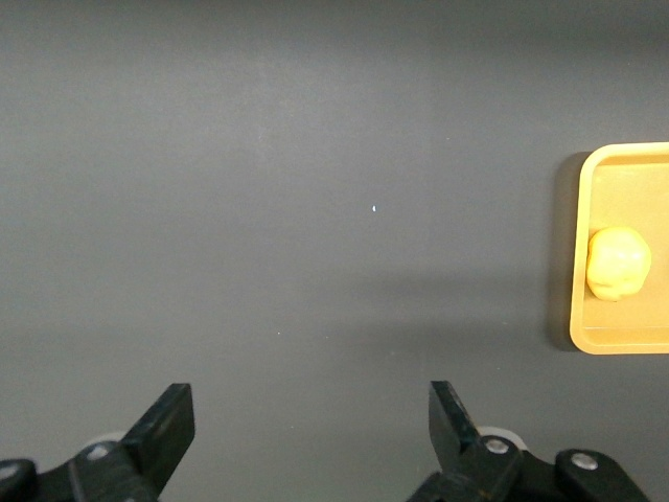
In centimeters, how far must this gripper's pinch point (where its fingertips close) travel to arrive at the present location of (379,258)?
38.0

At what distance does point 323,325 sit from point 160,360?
0.787 feet

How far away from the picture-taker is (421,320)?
1.791 feet

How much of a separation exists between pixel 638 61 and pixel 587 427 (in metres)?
0.478

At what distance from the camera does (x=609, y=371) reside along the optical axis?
54.6 centimetres

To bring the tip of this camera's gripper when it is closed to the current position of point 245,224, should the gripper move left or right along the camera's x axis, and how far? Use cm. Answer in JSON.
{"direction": "left", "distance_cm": 11.2}

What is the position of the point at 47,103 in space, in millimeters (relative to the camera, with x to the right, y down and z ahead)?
(-375, -197, 518)

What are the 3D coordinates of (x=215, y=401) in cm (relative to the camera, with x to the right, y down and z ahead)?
(-17.6, 20.9, 58.1)

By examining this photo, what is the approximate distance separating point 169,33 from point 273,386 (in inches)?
18.90

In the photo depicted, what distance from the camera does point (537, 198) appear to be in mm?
511

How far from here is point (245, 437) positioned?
0.589 m

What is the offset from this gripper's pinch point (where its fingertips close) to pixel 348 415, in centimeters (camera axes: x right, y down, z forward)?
(2.6, 16.6, 41.1)

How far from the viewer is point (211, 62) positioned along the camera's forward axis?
0.501 m

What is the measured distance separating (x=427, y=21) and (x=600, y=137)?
256 millimetres

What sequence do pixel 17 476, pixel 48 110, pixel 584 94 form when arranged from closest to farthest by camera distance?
pixel 17 476 < pixel 584 94 < pixel 48 110

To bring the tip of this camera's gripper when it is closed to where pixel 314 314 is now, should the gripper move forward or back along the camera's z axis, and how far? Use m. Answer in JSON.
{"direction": "forward", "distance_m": 0.387}

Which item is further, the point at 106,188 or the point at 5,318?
the point at 5,318

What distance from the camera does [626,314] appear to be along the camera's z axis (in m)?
0.528

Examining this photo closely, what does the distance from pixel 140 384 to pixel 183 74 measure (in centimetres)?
43.0

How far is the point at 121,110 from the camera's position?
0.516 meters

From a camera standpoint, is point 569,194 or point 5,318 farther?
point 5,318

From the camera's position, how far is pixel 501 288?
533 mm

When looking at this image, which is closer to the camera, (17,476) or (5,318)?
(17,476)

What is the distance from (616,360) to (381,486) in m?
0.374

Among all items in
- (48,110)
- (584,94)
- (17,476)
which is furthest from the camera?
(48,110)

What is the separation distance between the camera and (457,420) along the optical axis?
0.120m

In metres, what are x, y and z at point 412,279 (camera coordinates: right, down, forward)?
(0.099, 0.032, 0.537)
